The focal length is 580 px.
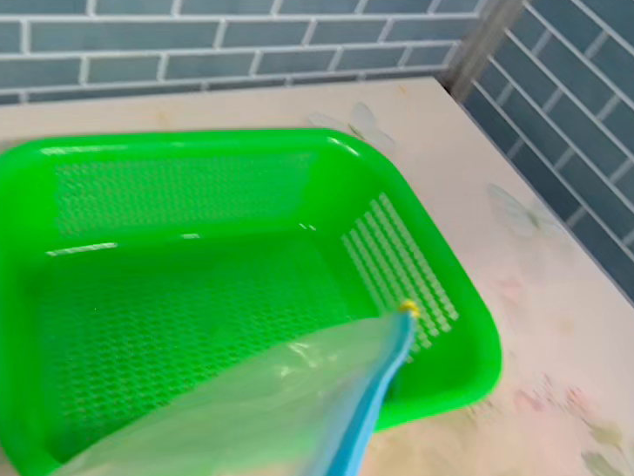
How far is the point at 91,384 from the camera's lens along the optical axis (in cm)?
42.3

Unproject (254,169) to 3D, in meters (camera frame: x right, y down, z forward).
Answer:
(-0.061, -0.057, 0.526)

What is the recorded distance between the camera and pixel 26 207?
42.8 cm

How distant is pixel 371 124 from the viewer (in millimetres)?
801

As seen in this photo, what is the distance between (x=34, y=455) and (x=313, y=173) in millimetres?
339

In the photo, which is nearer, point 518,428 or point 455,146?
point 518,428

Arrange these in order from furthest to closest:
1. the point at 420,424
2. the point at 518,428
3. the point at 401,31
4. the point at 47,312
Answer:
the point at 401,31
the point at 518,428
the point at 420,424
the point at 47,312

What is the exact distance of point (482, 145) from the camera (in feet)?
2.830

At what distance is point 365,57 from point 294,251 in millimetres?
334

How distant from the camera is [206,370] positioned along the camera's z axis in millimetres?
471

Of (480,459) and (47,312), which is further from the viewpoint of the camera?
(480,459)

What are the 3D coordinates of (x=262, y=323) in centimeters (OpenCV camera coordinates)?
(-5.3, 7.1, 51.8)

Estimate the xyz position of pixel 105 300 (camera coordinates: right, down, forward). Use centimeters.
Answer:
(-18.0, 5.0, 46.9)

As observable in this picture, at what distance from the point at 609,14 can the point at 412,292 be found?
46.9 centimetres

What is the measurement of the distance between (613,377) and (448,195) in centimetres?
25.3

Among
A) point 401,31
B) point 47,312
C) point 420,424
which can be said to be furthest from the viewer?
point 401,31

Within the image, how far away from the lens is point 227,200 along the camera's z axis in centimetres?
53.7

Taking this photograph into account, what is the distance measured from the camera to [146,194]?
489 millimetres

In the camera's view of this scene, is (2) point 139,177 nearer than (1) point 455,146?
Yes

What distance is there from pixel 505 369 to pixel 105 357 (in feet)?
1.285

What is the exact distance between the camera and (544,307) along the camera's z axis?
0.708 metres

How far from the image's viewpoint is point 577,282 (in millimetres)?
764

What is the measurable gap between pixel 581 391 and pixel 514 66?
433 millimetres
